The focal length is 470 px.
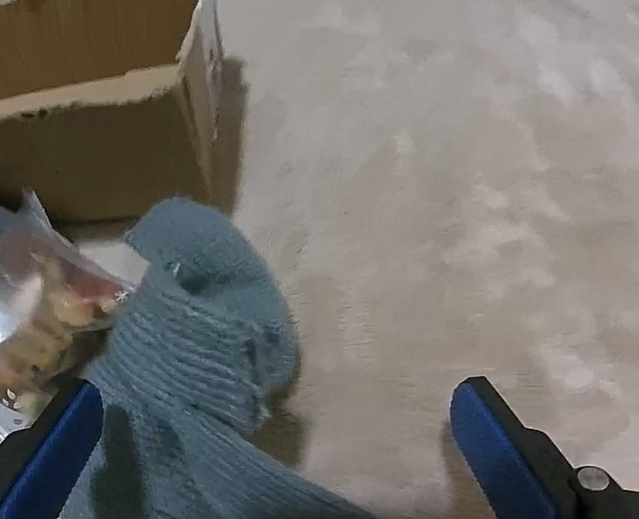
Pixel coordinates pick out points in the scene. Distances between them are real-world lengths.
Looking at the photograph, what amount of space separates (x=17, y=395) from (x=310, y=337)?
0.104 metres

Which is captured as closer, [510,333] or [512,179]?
[510,333]

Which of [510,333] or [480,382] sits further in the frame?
[510,333]

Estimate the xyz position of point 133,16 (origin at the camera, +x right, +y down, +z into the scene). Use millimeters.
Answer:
(-99, -134, 216)

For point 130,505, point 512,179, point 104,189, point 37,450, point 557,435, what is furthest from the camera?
point 512,179

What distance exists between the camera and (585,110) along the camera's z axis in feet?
0.750

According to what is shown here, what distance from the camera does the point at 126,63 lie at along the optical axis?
23.8cm

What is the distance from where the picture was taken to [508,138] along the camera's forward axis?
21.3 cm

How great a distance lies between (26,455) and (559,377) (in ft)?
0.536

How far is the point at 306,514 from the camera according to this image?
112 mm

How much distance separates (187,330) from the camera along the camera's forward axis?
0.382 feet

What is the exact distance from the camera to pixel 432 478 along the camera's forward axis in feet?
0.445

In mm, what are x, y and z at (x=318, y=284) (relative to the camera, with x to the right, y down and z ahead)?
(0, 9, 172)

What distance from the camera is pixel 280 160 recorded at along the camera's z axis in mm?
206

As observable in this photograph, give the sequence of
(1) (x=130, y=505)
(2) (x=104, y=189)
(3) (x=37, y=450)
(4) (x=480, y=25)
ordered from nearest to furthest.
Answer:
1. (3) (x=37, y=450)
2. (1) (x=130, y=505)
3. (2) (x=104, y=189)
4. (4) (x=480, y=25)

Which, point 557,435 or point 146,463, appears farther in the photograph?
point 557,435

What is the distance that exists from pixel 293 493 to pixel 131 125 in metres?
0.124

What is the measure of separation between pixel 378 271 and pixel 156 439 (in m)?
0.099

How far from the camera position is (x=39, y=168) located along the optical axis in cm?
15.1

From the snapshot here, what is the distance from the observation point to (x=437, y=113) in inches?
8.76

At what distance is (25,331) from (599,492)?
17.0cm

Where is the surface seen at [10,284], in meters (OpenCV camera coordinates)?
(-0.112, 0.010, 0.142)

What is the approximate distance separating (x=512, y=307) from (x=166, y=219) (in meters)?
0.129
